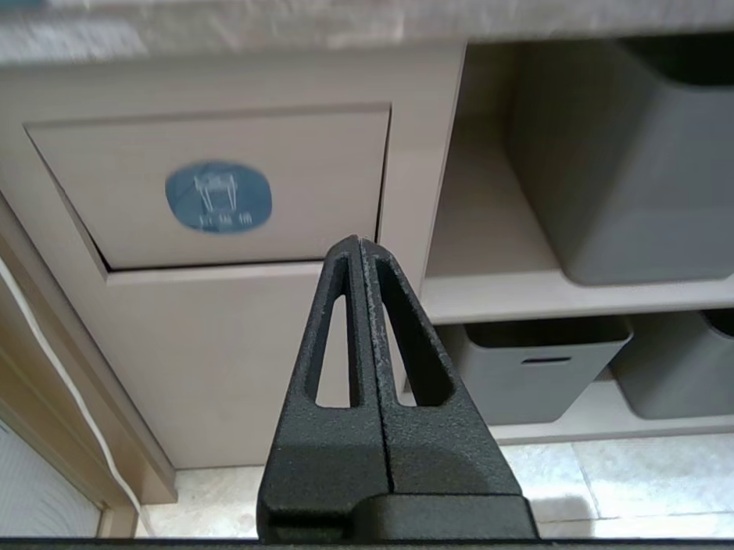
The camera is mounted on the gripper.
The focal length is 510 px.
Let's figure out how wide the blue oval sticker at pixel <219, 197> is. Give it in inches. A rough figure will do. Leave out the unit.
4
Which has the lower depth value, the blue oval sticker at pixel <219, 197> or the grey basket at pixel <528, 363>?
blue oval sticker
